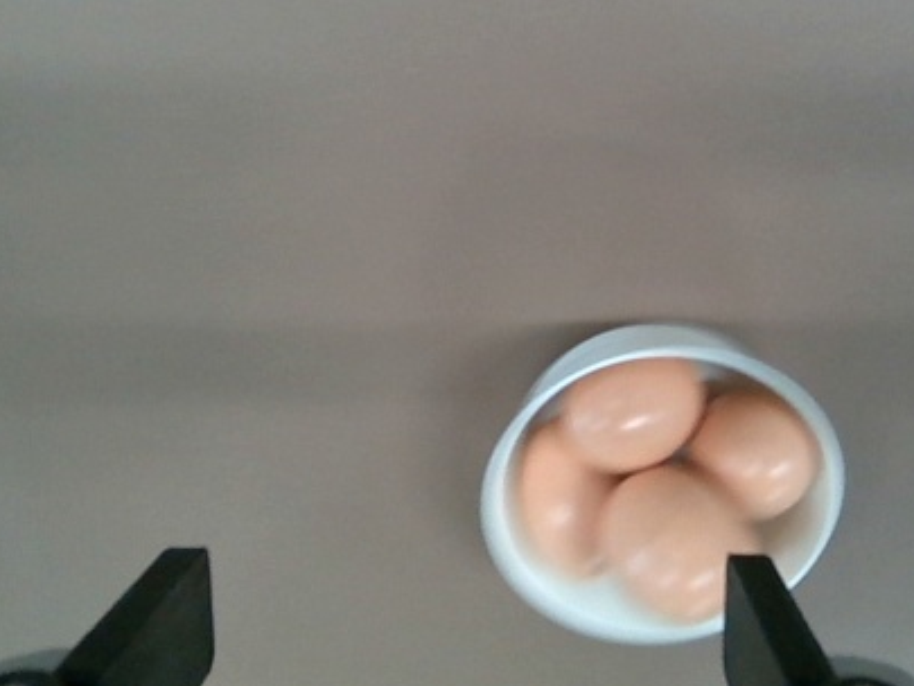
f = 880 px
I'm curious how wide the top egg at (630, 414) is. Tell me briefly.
Roughly 0.035 m.
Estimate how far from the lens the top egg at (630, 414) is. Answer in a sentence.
It's roughly 0.281 m from the lens.
